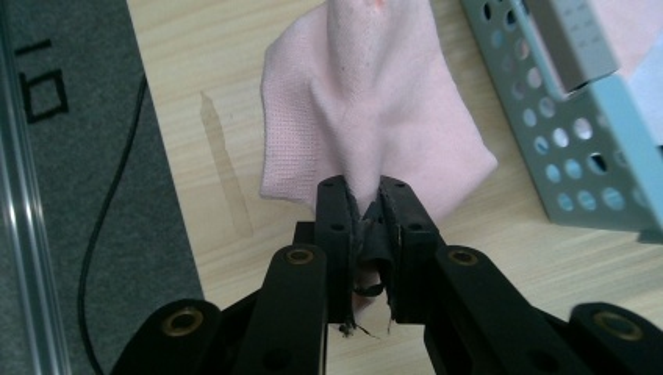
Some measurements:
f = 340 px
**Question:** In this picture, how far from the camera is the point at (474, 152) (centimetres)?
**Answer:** The point at (474, 152) sits about 13.3 centimetres away.

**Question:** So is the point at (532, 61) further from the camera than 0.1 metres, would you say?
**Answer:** yep

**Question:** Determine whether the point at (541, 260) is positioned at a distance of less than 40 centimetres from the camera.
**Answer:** yep

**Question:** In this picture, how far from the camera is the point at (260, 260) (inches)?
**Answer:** It's about 7.5 inches away.

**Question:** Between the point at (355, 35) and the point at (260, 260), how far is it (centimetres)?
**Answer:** roughly 13.7 centimetres

